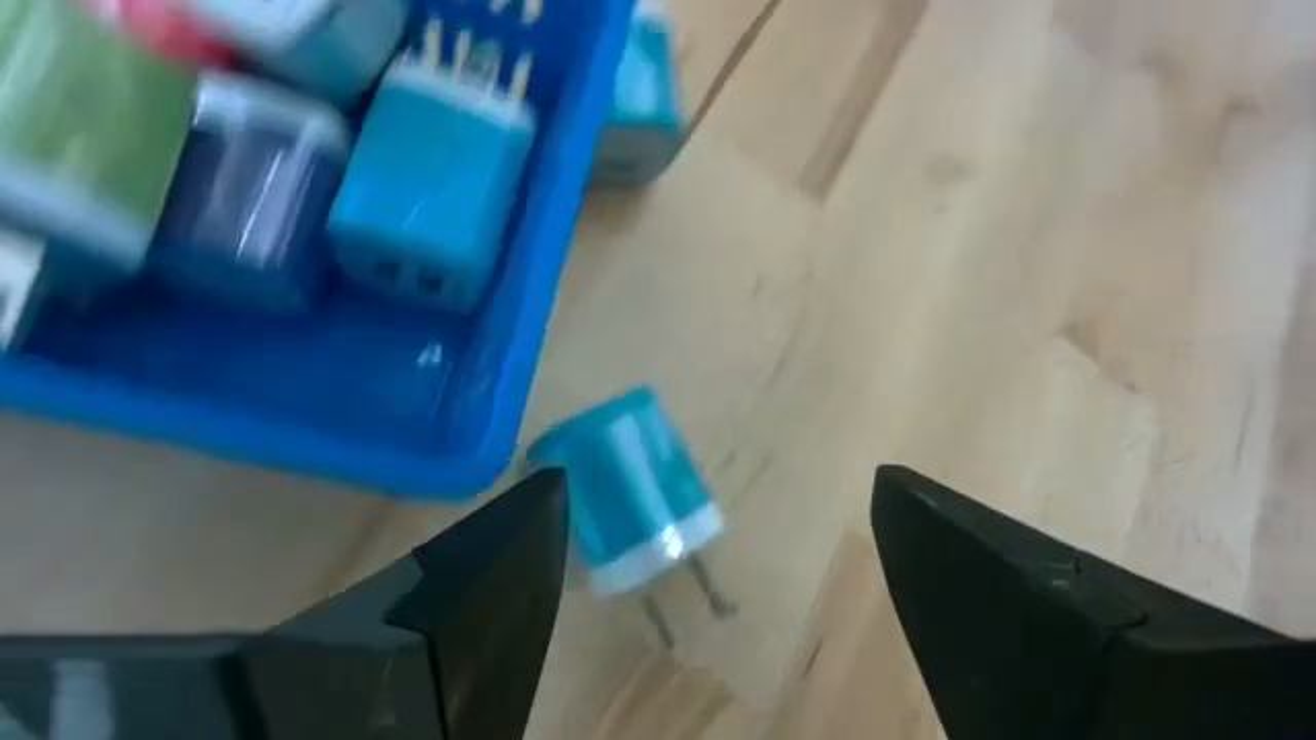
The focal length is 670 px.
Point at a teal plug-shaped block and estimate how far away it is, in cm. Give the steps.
Position in the image: (615, 490)
Opposite edges: (580, 553), (707, 488)
Size in pixels = sqrt((707 - 580)**2 + (553 - 488)**2) = 143 px
Actual size ~ 2.9 cm
Distance = focal length * actual size / size in pixels = 670 * 2.9 / 143 = 13.6 cm
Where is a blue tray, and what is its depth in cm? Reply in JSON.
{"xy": [352, 401], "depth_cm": 14.6}
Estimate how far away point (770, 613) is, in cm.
16.4
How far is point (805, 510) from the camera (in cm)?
17.3
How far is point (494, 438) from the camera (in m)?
0.098
